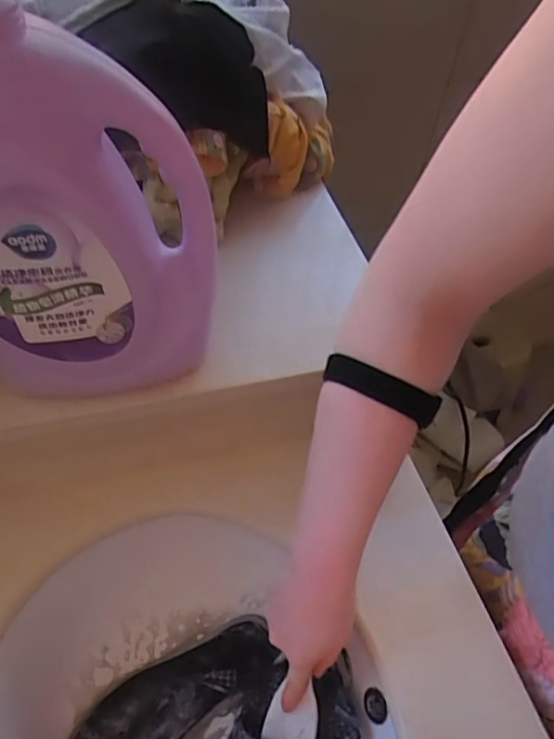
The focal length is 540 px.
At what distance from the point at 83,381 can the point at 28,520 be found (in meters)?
0.197

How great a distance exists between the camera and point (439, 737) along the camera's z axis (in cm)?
40.6

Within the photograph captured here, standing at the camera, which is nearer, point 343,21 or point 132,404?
point 132,404

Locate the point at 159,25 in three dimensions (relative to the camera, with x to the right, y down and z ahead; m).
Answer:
(-0.105, -0.292, 0.519)

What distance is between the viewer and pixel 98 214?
0.360 meters

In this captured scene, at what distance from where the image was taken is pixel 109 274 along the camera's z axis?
38.3cm

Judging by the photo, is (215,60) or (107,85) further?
(215,60)

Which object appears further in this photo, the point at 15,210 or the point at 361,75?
the point at 361,75

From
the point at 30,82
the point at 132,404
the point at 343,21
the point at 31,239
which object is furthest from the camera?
the point at 343,21

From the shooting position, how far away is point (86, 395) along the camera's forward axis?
457mm

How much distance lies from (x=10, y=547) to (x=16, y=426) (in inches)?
6.83

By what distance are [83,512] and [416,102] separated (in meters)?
1.197

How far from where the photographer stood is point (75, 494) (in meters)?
0.536

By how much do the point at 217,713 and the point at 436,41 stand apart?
1291mm

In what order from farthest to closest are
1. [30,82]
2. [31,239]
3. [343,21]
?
[343,21], [31,239], [30,82]

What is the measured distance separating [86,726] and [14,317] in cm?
42.2

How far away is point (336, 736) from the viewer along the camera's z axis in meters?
0.460

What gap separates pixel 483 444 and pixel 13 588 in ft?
4.267

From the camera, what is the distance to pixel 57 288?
0.377m

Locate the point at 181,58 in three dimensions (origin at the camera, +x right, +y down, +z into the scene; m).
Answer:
(-0.088, -0.270, 0.529)

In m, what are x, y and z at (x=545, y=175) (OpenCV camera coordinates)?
(0.166, -0.116, 0.369)

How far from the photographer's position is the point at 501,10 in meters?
1.266

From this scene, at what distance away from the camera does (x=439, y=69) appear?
1300 millimetres
